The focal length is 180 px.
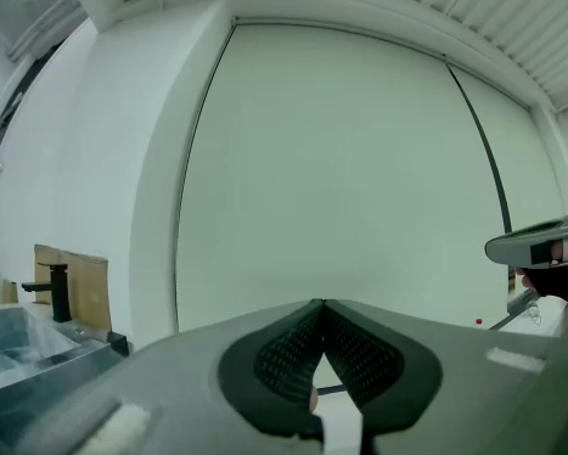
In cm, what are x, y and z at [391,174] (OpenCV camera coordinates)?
(45.8, -22.8, 68.3)

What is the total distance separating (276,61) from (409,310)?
1.402 m

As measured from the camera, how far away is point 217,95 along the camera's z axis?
766 mm

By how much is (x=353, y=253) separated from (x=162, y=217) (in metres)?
0.695

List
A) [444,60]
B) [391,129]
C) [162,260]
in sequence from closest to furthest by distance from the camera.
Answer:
[162,260], [391,129], [444,60]

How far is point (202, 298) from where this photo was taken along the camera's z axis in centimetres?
63.7

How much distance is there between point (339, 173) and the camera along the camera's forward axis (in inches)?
27.09

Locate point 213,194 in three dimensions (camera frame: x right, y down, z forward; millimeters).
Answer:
(-271, -124, 689)

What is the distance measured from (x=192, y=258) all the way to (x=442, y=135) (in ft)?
4.453

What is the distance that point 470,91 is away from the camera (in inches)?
31.14

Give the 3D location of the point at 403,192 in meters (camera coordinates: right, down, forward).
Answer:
(0.506, -0.145, 0.670)

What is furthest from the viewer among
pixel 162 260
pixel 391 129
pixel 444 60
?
pixel 444 60

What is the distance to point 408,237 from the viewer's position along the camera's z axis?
2.110 ft

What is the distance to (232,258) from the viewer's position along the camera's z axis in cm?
65.3

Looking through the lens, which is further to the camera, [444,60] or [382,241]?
[444,60]

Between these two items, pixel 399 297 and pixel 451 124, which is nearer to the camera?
pixel 399 297

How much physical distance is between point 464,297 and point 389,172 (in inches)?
28.20

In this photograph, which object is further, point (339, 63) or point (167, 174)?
point (339, 63)

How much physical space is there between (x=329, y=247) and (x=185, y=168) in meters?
0.652

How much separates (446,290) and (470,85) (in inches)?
69.33

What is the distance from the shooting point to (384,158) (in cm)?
69.5

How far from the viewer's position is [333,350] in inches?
3.85

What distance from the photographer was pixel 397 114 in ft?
2.407
